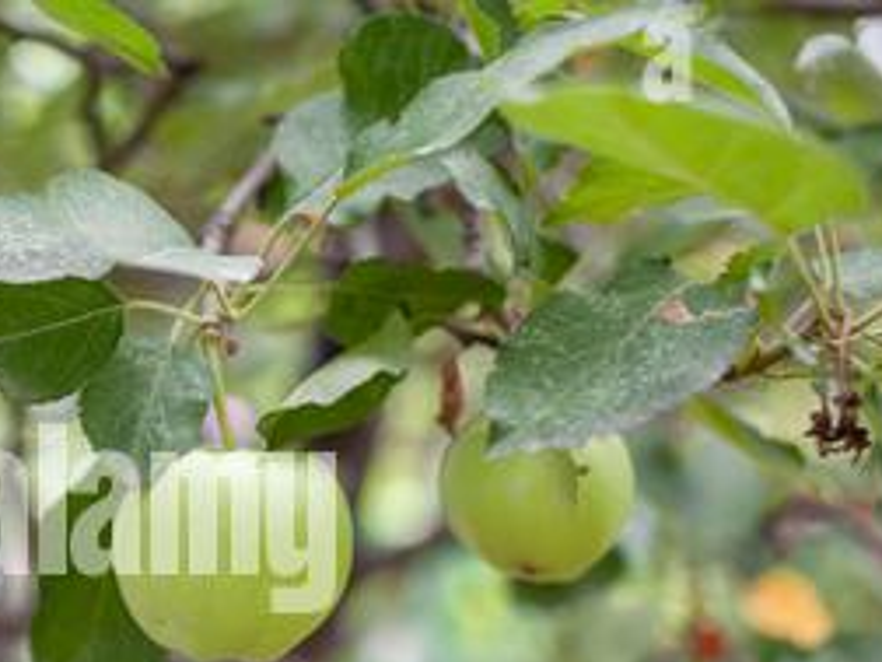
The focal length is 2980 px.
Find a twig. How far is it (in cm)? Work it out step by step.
Position in the image: (239, 201)
Opposite edges: (208, 250), (274, 152)
Span in the image = √((274 - 208)² + (250 - 152)²) = 118 px
True span ≈ 3.4 cm
Distance = focal length · true span / span in the image = 2980 · 3.4 / 118 = 85.9 cm
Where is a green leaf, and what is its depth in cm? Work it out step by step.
Position in the image: (701, 152)
Opposite edges: (509, 103), (866, 197)
Span in the image = √((866 - 509)² + (197 - 103)²) = 369 px
True span ≈ 8.4 cm
Distance = focal length · true span / span in the image = 2980 · 8.4 / 369 = 67.8 cm
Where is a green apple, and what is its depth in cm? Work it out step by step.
Position in the image: (236, 555)
Opposite edges: (120, 586), (348, 520)
Span in the image = √((348 - 120)² + (586 - 520)²) = 237 px
True span ≈ 6.1 cm
Distance = focal length · true span / span in the image = 2980 · 6.1 / 237 = 76.7 cm
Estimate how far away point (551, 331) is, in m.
0.756
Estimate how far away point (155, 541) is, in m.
0.770
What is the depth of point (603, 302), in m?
0.760
